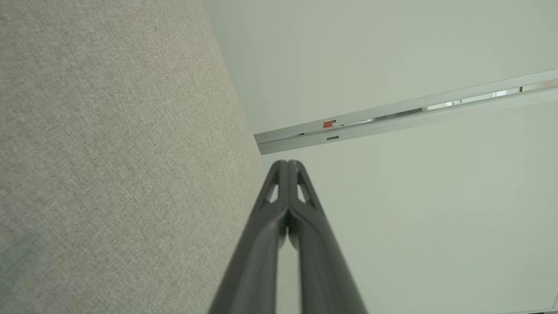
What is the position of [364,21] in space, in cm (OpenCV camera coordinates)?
(20.2, -31.9, 61.9)

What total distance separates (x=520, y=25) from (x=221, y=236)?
78.2cm

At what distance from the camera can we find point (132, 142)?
192 mm

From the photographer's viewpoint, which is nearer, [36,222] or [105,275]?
[36,222]

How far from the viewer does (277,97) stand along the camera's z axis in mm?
735

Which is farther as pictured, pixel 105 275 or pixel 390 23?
pixel 390 23

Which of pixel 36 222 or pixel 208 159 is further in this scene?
pixel 208 159

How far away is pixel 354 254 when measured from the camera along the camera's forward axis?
3.246ft

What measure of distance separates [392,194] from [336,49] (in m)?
0.478

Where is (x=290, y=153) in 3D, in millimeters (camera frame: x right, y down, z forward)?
(36, -12, 814)

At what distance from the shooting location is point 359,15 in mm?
614

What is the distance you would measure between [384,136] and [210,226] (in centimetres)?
62.3

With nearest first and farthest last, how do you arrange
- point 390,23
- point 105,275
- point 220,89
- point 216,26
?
1. point 105,275
2. point 220,89
3. point 390,23
4. point 216,26

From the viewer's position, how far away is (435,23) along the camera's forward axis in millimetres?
603

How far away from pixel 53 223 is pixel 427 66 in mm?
754

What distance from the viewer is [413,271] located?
3.259 feet

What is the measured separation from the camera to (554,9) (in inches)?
21.79

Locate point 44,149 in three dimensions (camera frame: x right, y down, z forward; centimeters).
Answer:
(-12.5, -0.4, 13.7)

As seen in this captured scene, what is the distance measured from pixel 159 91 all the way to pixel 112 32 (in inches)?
2.15

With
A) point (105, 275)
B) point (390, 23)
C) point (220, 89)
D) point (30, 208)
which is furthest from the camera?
point (390, 23)

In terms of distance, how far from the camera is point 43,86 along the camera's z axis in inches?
5.57

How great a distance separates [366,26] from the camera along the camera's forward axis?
624mm

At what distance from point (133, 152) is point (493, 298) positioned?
136.6 centimetres
